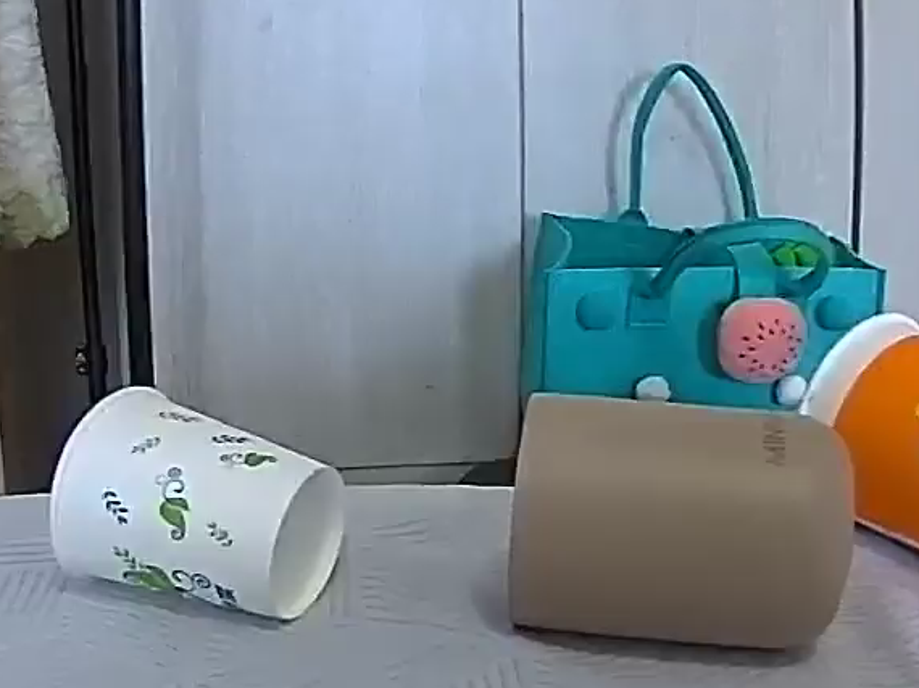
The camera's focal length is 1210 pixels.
If the tan cup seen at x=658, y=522 were slid sideways to the farther side edge of the photo, which edge would it reach, right or left?
Answer:
left
Which way should the tan cup be pushed to move it toward the middle of the photo, right or left?
Answer:
left
